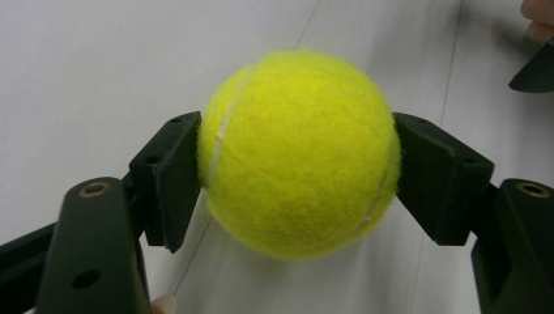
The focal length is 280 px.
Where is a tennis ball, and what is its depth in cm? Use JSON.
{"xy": [298, 144], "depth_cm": 7.3}
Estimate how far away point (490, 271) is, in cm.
6.9
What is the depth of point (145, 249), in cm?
10.8
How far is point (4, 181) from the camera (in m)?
0.107
